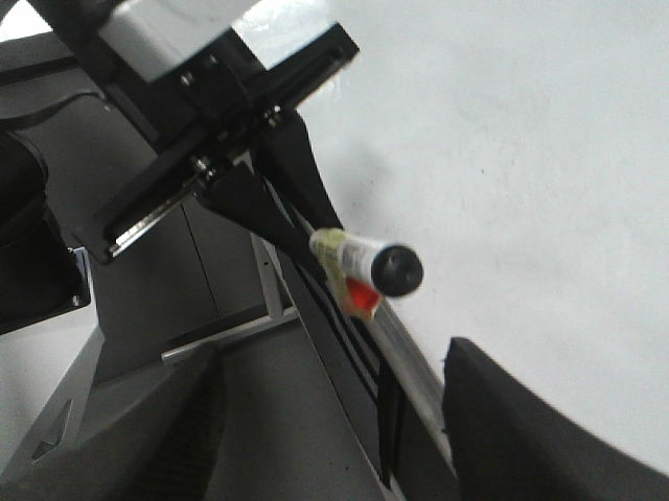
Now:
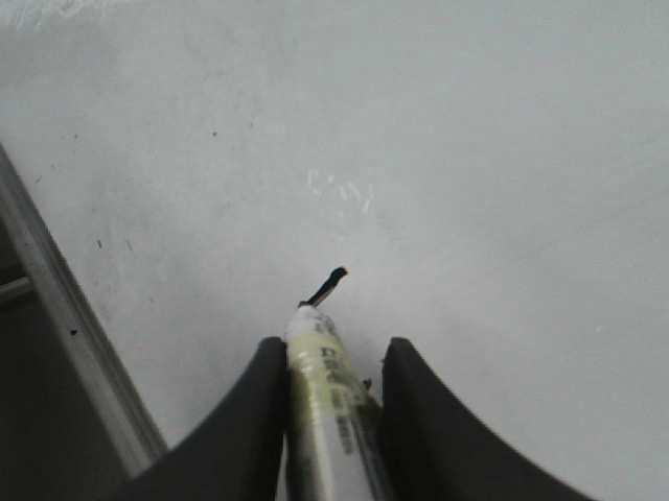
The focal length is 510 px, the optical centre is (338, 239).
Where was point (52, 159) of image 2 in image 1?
[355, 198]
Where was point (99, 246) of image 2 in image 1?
hidden
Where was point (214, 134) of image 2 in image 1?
[482, 170]
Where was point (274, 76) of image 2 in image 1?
[532, 126]
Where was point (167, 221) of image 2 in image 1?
[445, 234]
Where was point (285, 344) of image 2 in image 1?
on the gripper
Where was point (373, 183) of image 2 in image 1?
[620, 193]
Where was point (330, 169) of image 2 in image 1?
[582, 187]
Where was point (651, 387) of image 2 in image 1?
out of view
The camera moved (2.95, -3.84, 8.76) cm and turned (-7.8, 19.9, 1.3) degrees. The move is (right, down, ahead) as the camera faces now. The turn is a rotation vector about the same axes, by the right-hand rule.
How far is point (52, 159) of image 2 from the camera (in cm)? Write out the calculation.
Match in image 1: (355, 198)
Lens distortion: small
Corrected for the turn = (355, 198) rotated by (7.8, -19.9, -1.3) degrees = (169, 124)
Parallax in x = 169 − 52 = 117 px
Pixels from centre = 169 − 338 = -169 px
Depth = (focal length × move right − pixels from centre × move ahead) ÷ parallax = (510 × 2.95 − (-169) × 8.76) ÷ 117 = (1504.5 − (-1480.44)) ÷ 117 = 2984.94 ÷ 117 = 25.5 cm
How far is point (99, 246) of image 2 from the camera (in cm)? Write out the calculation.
Match in image 1: hidden, so can't triangulate
Depth ≈ 23.6 cm
